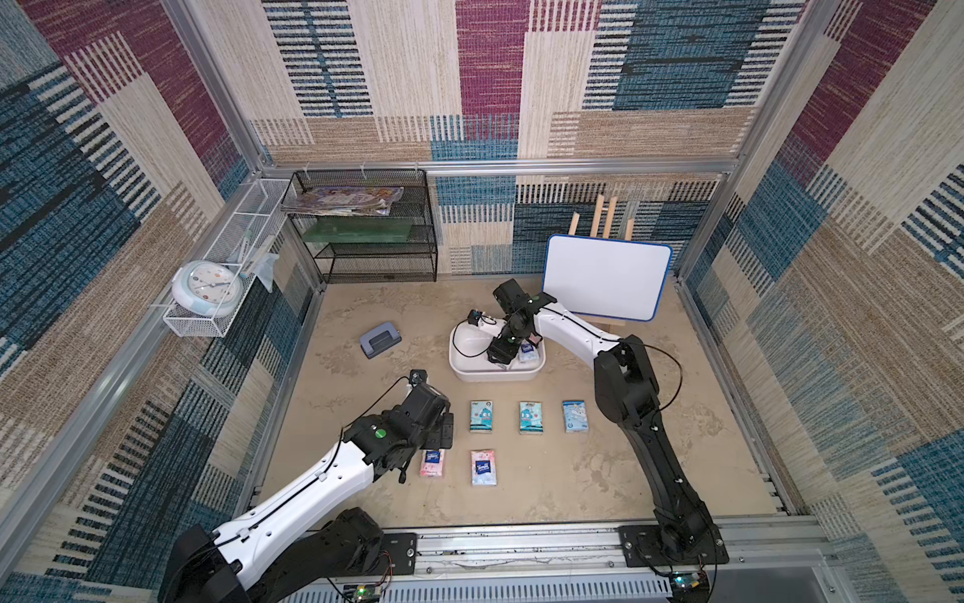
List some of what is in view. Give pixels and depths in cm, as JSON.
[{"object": "blue striped tissue pack", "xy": [575, 416], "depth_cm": 90.4}, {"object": "blue framed whiteboard", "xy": [622, 278], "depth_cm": 94.9}, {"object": "colourful magazine on shelf", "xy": [358, 200], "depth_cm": 87.2}, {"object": "black wire mesh shelf", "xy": [368, 225], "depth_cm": 108.5}, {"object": "white round clock", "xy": [211, 288], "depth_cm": 68.4}, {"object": "white plastic storage box", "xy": [470, 361], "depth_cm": 101.6}]
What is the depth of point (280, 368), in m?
1.054
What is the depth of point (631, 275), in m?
0.937
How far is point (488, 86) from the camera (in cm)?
82.1
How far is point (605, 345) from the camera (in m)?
0.641
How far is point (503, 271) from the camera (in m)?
1.257
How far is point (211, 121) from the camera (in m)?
0.799
